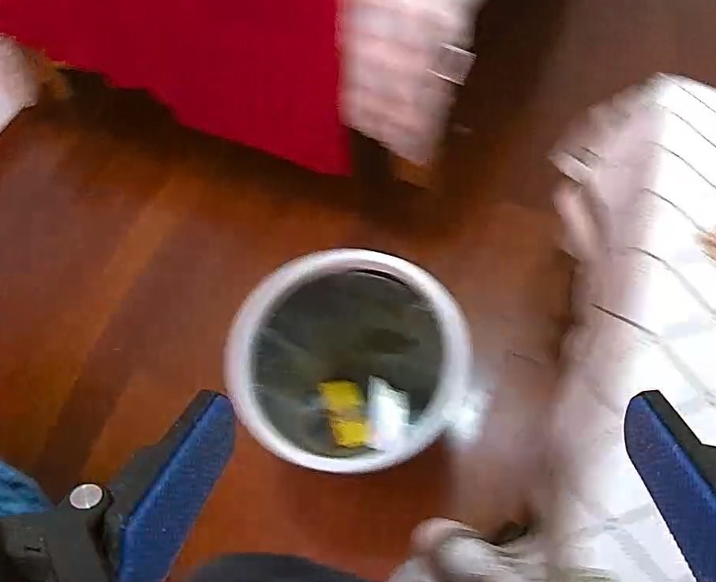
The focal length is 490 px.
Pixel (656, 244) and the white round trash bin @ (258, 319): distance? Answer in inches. 16.6 inches
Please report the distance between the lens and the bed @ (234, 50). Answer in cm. 78.1 centimeters
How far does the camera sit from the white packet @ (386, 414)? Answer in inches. 27.8 inches
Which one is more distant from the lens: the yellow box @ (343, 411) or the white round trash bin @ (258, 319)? The yellow box
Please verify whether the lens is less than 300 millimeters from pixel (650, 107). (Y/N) N
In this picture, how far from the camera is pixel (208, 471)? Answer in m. 0.107 meters
